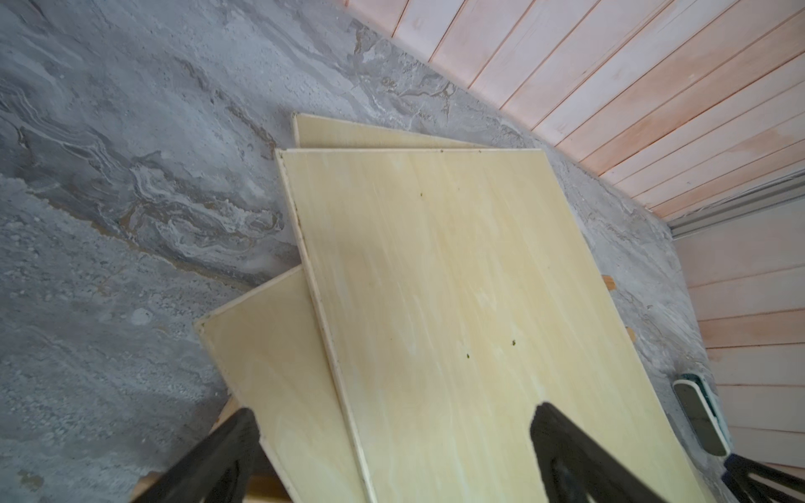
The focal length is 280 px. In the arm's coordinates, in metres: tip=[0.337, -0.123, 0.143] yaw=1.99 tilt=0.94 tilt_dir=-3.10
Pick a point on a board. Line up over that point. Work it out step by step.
Board: pixel (471, 320)
Going straight down, the gripper lands at: (335, 402)
Gap right in the picture ≈ 0.095 m
Gap up in the picture ≈ 0.049 m
Picture right, in the arm's axes = (cos(yaw), sin(yaw)) = (cos(1.99), sin(1.99)) = (-0.407, 0.913)
Picture up, in the arm's axes = (-sin(yaw), cos(yaw)) = (-0.913, -0.407)
Move = gap right × picture right + gap up × picture up = 0.095 × (-0.407, 0.913) + 0.049 × (-0.913, -0.407) = (-0.083, 0.067) m
Goal = tip + move = (0.337, -0.123) + (-0.083, 0.067) = (0.254, -0.056) m
Length of the move = √((-0.083)² + 0.067²) = 0.107 m
Lined up to begin with (within 0.02 m)? 0.107 ≥ 0.02, so no
